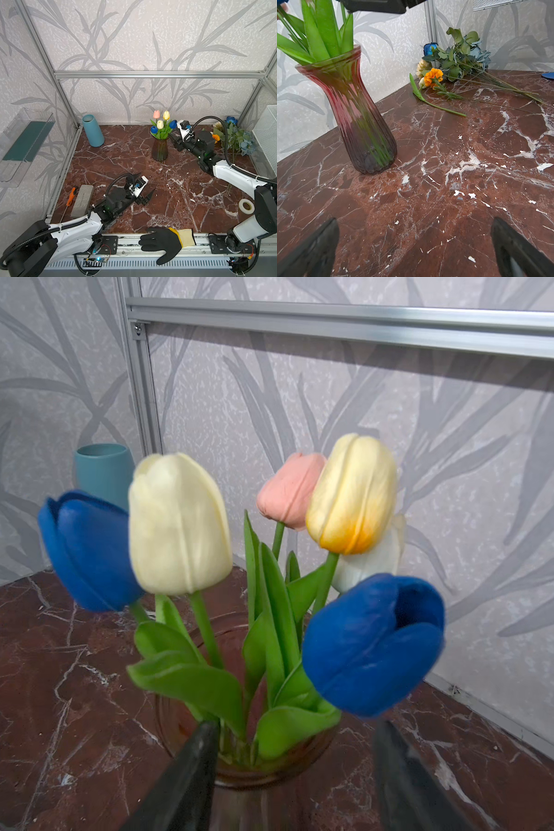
pointing at the tulips seen at 179,525: required horizontal and vertical move
(in cm) No need to be exact. Write numbers in words.
three centimetres left; five centimetres up
What's the camera's distance to the tulips seen at 179,525 (cm)? No need to be exact. Write numbers in words.
nine centimetres
